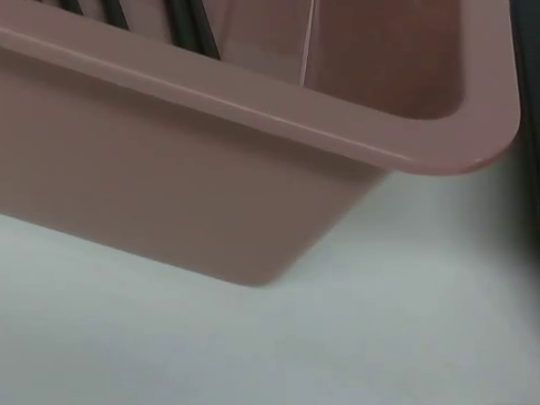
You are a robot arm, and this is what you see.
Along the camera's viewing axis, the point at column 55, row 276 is 11 inches out.
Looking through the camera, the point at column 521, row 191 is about 15 inches away.
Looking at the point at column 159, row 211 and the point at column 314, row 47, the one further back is the point at column 314, row 47.
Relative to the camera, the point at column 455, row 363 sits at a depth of 12 inches.
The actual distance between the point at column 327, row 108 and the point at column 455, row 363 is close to 5 inches.
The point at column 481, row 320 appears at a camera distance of 13 inches.
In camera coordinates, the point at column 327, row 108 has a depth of 8 inches.
